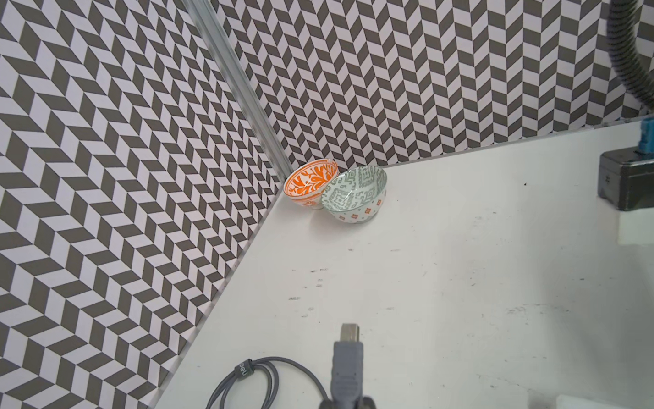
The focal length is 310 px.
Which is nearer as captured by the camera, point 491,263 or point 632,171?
point 632,171

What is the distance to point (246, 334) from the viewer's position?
1.432 feet

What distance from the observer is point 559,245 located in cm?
35.5

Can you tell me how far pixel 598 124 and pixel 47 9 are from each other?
0.84m

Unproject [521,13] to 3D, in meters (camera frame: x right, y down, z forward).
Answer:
(0.303, -0.277, 0.504)

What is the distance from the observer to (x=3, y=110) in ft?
1.13

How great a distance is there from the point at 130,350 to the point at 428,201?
0.48 metres

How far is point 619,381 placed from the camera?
0.24 m

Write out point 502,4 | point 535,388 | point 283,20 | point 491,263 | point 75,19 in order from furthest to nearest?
point 283,20, point 502,4, point 75,19, point 491,263, point 535,388

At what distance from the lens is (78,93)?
16.19 inches

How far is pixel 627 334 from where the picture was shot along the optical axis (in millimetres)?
264

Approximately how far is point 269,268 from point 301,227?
0.10 metres

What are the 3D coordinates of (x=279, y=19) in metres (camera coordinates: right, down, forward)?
(-0.085, -0.313, 0.598)

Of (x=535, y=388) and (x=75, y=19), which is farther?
(x=75, y=19)

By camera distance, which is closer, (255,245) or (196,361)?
(196,361)

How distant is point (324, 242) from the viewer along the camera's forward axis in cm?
52.3

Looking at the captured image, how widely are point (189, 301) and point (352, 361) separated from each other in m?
0.48

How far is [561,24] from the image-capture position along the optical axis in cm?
49.9

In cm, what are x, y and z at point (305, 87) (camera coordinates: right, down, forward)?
(-4.3, -22.1, 65.9)

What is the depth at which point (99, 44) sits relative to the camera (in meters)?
0.44

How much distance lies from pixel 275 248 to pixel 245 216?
0.12 meters

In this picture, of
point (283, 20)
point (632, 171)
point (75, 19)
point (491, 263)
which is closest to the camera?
point (632, 171)

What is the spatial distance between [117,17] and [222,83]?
0.636ft
